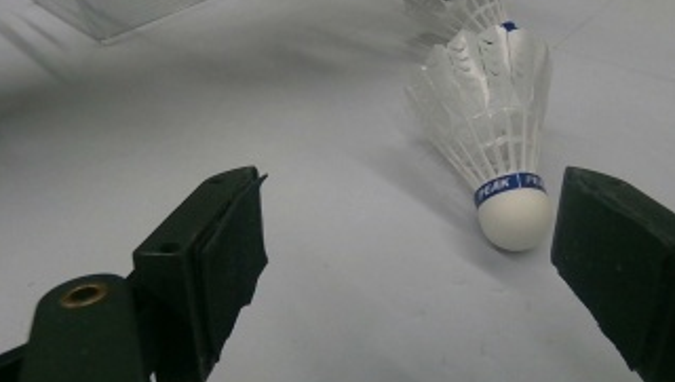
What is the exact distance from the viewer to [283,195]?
7.93 inches

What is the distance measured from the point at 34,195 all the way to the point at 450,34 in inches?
9.39

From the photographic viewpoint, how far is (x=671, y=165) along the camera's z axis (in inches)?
7.30

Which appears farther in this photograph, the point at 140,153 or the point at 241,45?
the point at 241,45

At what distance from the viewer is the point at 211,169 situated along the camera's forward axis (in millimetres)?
219

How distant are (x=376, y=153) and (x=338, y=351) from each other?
99 mm

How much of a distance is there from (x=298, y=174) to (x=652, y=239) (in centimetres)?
15.6

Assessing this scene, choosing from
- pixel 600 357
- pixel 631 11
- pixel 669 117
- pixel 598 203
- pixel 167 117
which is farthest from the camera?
pixel 631 11

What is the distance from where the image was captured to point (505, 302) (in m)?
0.15

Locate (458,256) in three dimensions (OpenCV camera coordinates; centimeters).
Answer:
(4.5, 2.4, 16.6)

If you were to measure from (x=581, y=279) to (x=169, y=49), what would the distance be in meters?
0.30

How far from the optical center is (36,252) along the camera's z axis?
0.19 meters

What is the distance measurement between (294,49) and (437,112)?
0.487 ft

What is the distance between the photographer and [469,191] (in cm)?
18.9

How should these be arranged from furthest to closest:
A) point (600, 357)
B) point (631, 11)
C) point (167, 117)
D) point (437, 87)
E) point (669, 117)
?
point (631, 11), point (167, 117), point (669, 117), point (437, 87), point (600, 357)

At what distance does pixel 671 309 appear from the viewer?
2.64 inches

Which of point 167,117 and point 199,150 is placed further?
point 167,117

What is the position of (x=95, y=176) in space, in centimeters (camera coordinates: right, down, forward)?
(-11.4, -0.7, 22.5)

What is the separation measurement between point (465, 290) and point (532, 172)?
0.153ft

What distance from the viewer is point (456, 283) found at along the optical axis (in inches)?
6.18

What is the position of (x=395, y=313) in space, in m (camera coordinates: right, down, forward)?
(0.020, 0.041, 0.152)

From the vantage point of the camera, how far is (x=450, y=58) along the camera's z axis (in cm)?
17.6

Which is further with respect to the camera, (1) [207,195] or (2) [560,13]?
(2) [560,13]
